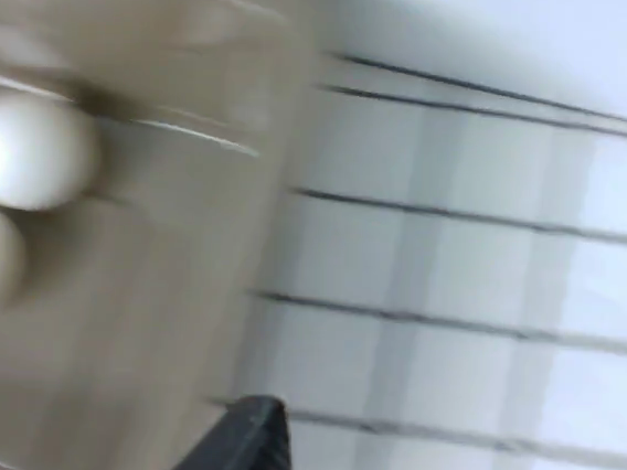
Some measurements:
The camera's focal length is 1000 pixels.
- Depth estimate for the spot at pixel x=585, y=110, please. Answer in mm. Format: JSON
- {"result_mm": 349}
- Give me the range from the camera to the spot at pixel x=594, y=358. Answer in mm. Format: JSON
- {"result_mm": 335}
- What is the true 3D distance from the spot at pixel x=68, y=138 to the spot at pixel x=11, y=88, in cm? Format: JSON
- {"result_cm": 4.9}
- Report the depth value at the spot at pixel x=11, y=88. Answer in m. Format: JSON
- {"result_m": 0.378}
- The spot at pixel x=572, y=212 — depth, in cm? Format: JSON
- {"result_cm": 34.4}
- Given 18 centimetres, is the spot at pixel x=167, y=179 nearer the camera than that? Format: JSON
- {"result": false}
